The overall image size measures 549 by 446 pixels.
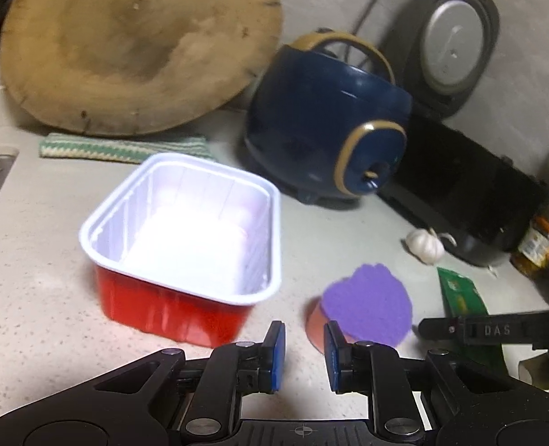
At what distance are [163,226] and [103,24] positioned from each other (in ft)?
0.97

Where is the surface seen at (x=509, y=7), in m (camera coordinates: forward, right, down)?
(0.587, 0.584, -0.581)

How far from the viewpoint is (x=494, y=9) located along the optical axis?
1.698ft

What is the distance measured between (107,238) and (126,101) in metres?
0.27

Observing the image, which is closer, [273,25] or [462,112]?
[273,25]

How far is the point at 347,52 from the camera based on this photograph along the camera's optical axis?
0.55m

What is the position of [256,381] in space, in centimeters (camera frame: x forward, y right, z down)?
(9.7, -0.6, 4.9)

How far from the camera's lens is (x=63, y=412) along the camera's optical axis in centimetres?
5.7

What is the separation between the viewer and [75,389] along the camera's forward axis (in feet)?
0.22

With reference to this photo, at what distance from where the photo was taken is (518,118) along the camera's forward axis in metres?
0.62

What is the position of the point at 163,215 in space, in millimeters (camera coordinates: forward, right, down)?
(311, -105, -9)

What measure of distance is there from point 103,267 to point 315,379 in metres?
0.14

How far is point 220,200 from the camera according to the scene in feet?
1.04

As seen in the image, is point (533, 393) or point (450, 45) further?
point (450, 45)

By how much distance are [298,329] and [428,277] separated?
8.96 inches

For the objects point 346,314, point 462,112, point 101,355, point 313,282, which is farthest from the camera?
point 462,112

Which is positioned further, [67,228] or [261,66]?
[261,66]

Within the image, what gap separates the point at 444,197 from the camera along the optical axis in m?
0.47

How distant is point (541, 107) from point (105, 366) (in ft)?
2.90

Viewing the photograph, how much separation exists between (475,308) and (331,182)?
226mm

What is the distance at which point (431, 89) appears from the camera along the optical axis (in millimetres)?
602

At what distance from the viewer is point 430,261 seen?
0.41 metres

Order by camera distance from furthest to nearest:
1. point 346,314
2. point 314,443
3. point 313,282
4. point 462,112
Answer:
1. point 462,112
2. point 313,282
3. point 346,314
4. point 314,443
